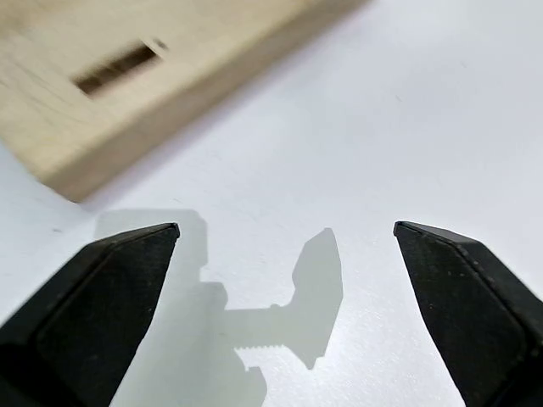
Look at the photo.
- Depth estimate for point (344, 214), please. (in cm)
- 14.5 centimetres.
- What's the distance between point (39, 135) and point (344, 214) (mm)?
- 146 millimetres.
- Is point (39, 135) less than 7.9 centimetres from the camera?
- No.
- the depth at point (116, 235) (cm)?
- 7.7 centimetres.
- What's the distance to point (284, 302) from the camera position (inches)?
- 5.0 inches.
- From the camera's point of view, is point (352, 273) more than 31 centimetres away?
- No.
